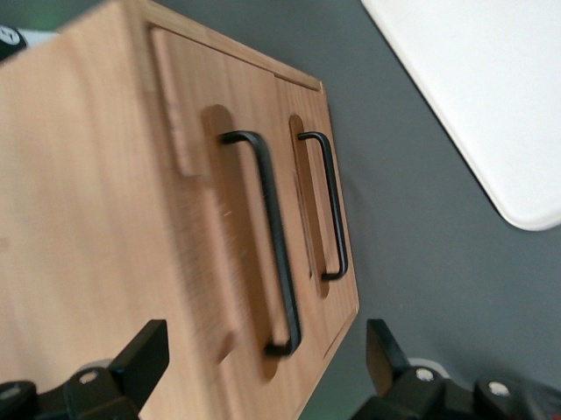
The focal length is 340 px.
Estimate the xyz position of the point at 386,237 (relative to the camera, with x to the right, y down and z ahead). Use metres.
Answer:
(0.145, 0.039, 0.480)

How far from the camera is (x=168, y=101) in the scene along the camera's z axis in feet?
0.652

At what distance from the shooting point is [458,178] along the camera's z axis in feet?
1.382

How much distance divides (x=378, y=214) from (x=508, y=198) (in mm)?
158

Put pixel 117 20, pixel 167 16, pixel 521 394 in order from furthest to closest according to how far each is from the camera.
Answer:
1. pixel 167 16
2. pixel 117 20
3. pixel 521 394

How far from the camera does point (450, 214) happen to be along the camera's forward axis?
1.427 ft

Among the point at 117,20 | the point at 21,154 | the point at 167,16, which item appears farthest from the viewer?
the point at 21,154

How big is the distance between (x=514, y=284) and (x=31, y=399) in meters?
0.482

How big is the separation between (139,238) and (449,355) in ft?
1.497

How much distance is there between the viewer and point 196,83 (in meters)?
0.223

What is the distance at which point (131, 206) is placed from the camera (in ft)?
0.662

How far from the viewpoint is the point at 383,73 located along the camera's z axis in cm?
43.6

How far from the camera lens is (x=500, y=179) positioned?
1.308 feet

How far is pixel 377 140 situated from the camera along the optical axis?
0.458 m

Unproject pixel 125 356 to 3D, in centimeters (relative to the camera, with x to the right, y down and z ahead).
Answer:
(-5.2, 4.8, 10.9)

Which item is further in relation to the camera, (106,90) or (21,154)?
(21,154)

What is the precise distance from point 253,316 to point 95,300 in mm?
111

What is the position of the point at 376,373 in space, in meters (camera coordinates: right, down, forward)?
(0.033, 0.059, 0.121)

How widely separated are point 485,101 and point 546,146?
3.26 inches

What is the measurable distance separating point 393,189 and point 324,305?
0.620 feet

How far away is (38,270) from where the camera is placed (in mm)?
263

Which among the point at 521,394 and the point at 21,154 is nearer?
the point at 521,394

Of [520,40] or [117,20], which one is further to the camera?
[520,40]
